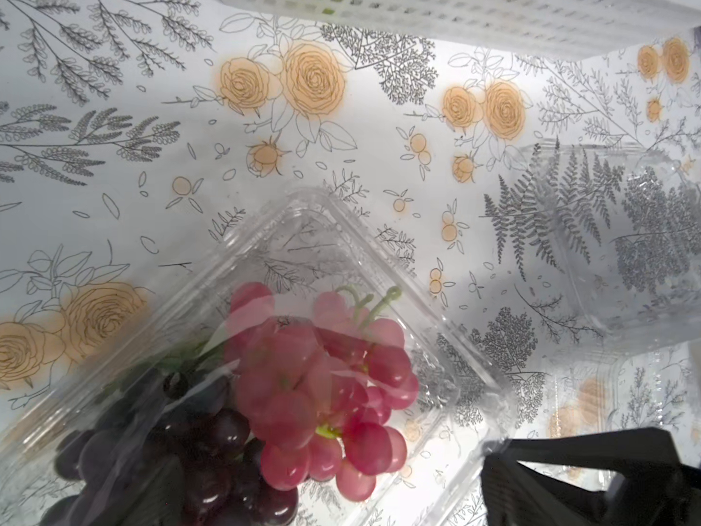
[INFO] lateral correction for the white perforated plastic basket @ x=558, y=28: 13.6 cm right
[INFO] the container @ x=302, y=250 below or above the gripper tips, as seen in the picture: above
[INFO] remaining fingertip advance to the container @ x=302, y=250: 12.0 cm
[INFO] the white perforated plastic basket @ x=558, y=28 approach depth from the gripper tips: 17.3 cm
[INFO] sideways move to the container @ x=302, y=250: 1.5 cm left
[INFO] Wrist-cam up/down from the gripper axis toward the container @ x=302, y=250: up
